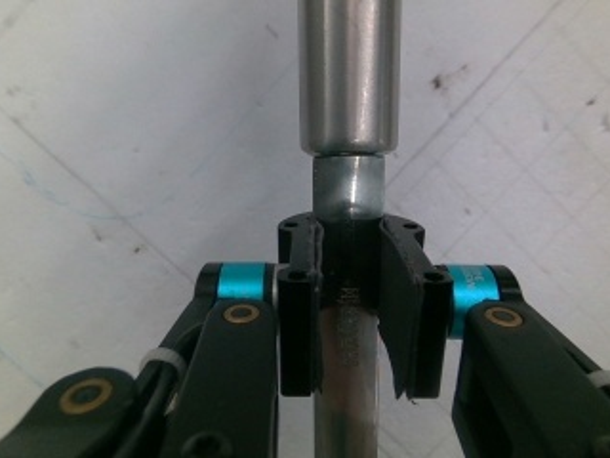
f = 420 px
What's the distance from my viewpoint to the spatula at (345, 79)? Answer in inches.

3.3 in

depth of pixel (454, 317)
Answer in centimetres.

7.4 cm

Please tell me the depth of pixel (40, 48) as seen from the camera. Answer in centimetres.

13.6 cm

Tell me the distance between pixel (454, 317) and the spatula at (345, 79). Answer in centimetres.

5.1 cm

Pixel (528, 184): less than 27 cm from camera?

Yes

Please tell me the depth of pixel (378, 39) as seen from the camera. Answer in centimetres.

8.4 cm

